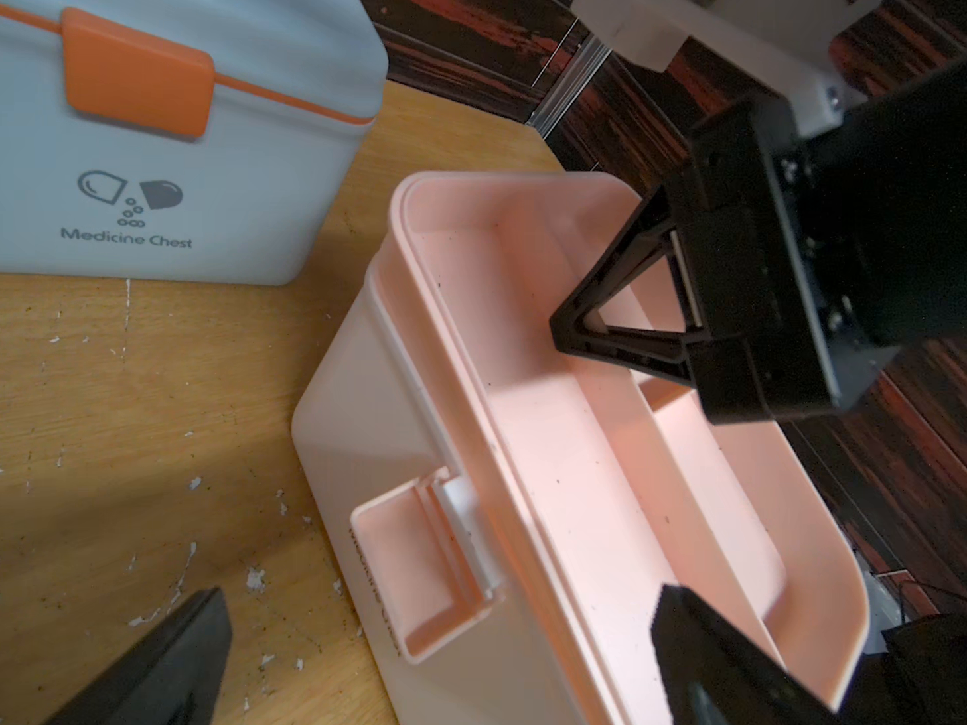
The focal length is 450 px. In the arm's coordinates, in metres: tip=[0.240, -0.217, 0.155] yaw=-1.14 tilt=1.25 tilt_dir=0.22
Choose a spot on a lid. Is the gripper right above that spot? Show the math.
Lid: at (273, 15)
Where the gripper would land: (253, 694)
Error right in the image ~ -0.083 m (measured parallel to the ground, though from here the point appears right of the landing spot)
Error up in the image ~ 0.189 m
Image right, in the arm's axes = (cos(yaw), sin(yaw)) = (cos(-1.14), sin(-1.14)) = (0.418, -0.909)
Image up, in the arm's axes = (-sin(yaw), cos(yaw)) = (0.909, 0.418)
Move = error right * image right + error up * image up = -0.083 * (0.418, -0.909) + 0.189 * (0.909, 0.418) = (0.137, 0.154) m
Goal = tip + move = (0.240, -0.217) + (0.137, 0.154) = (0.377, -0.063) m
Distance to move = sqrt(0.137**2 + 0.154**2) = 0.206 m
Lined up (within 0.02 m)? 0.206 >= 0.02, so no
